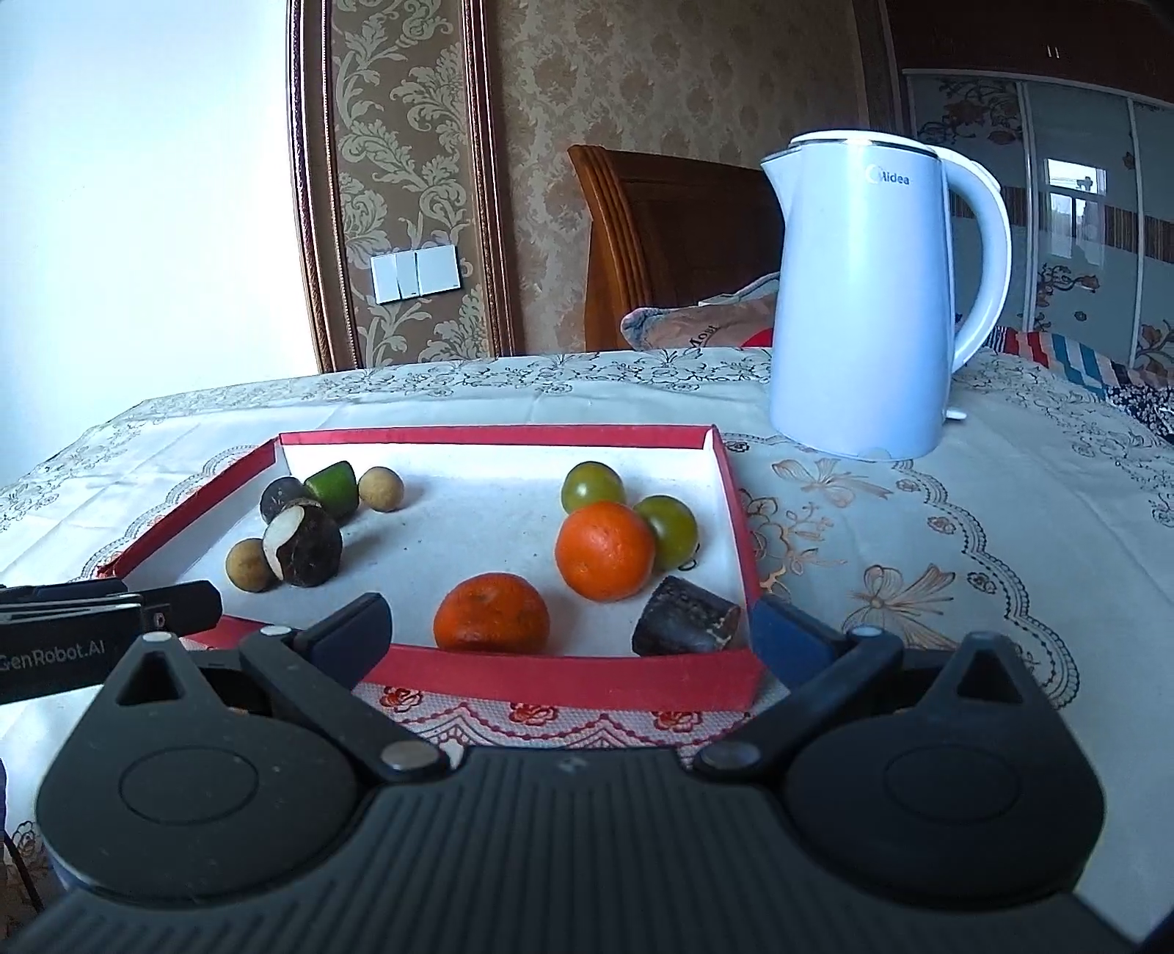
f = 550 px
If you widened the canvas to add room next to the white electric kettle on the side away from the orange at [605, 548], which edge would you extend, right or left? right
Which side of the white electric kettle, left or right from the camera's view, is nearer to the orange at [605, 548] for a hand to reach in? left
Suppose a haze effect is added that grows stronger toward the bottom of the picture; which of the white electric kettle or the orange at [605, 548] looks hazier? the orange
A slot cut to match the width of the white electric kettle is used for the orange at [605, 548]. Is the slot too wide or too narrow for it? too wide
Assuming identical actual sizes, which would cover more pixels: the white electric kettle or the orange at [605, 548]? the orange
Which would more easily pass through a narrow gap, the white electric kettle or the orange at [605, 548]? the orange
